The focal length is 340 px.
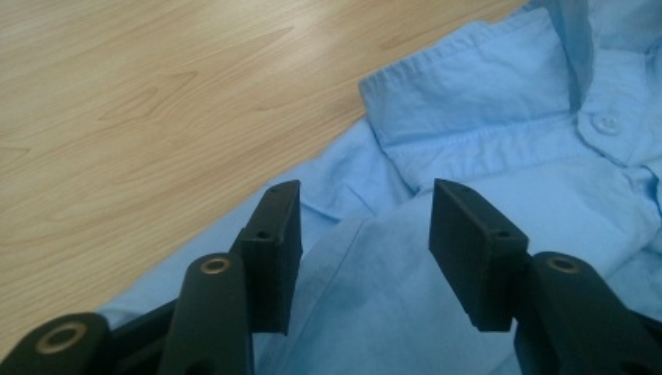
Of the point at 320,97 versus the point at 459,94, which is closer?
the point at 459,94

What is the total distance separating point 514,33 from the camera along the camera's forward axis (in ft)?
0.511

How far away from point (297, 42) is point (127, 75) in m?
0.109

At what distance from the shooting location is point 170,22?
0.769ft

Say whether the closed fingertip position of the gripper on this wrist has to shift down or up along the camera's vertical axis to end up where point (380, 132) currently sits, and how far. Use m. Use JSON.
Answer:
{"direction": "up", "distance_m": 0.036}

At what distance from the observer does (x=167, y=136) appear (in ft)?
0.613

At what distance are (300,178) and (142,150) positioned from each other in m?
0.090

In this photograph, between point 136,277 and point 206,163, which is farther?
point 206,163

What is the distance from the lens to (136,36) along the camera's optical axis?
0.747 ft

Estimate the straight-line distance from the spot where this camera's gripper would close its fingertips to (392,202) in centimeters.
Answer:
5.1

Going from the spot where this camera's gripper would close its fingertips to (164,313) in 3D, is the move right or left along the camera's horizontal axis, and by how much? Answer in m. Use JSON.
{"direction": "left", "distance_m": 0.042}

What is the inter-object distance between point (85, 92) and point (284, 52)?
124 millimetres

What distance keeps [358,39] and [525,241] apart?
0.191 metres

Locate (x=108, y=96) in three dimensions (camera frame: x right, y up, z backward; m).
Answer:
(-0.134, 0.055, -0.202)

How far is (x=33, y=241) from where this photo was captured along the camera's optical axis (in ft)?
0.519

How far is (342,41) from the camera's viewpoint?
223 mm

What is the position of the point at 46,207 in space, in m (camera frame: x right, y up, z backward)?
(-0.142, -0.010, -0.167)

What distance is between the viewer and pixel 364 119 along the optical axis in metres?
0.185

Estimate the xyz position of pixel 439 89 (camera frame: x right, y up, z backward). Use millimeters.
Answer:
(50, 46, -158)

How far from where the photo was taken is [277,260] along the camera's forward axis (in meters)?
0.072

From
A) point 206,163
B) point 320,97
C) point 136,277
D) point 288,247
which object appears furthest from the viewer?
point 320,97

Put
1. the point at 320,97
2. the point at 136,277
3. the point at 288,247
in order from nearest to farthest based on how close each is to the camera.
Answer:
the point at 288,247
the point at 136,277
the point at 320,97

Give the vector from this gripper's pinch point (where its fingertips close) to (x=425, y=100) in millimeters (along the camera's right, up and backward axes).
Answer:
(35, 49, -48)

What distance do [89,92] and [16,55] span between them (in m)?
0.068

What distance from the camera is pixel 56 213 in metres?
0.165

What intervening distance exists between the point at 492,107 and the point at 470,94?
0.012m

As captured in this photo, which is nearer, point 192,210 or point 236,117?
point 192,210
